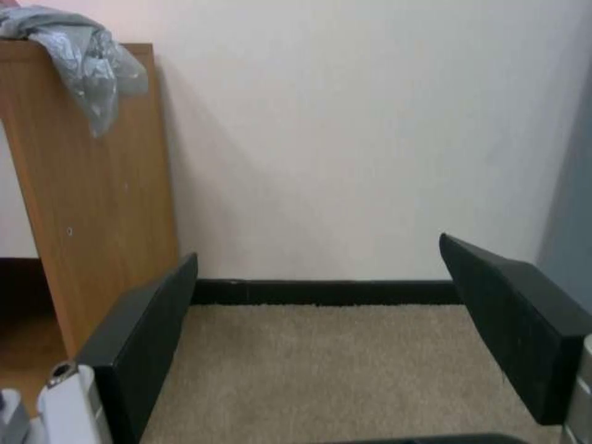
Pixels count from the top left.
What depth would a depth sensor at the camera report for point (130, 407)?
0.079 m
i need the depth for point (250, 279)
0.735 m
Depth to point (465, 215), please.
0.687 m
Which sits closer to the camera, point (284, 217) or point (373, 37), in this frame?
point (373, 37)
depth of point (81, 226)
0.375 m
How far back from the lens is point (464, 160)?
0.647 m
